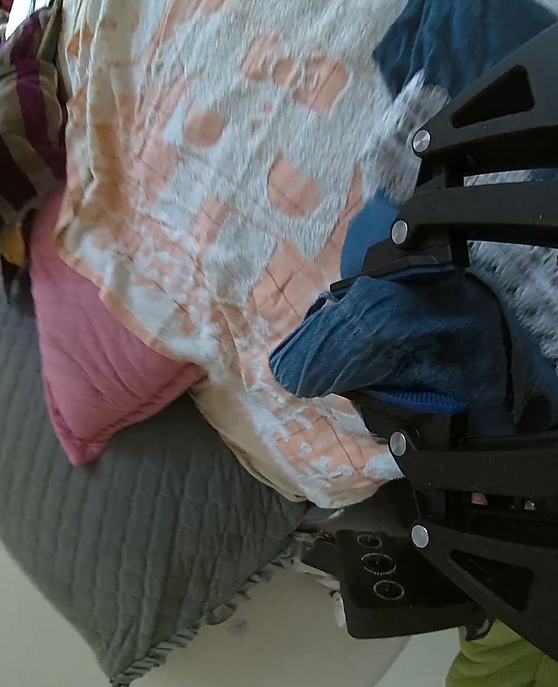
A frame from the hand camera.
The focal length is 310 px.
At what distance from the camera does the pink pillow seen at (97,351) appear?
about 43.6 cm
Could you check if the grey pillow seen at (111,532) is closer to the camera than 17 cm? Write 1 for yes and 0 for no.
0
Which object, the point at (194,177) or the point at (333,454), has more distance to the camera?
the point at (333,454)
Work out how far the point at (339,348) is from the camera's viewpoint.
about 9.1 cm
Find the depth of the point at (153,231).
about 38.6 cm
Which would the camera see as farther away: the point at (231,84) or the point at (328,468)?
the point at (328,468)
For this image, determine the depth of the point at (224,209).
about 29.1 cm
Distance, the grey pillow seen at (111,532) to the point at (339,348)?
about 57.9 cm
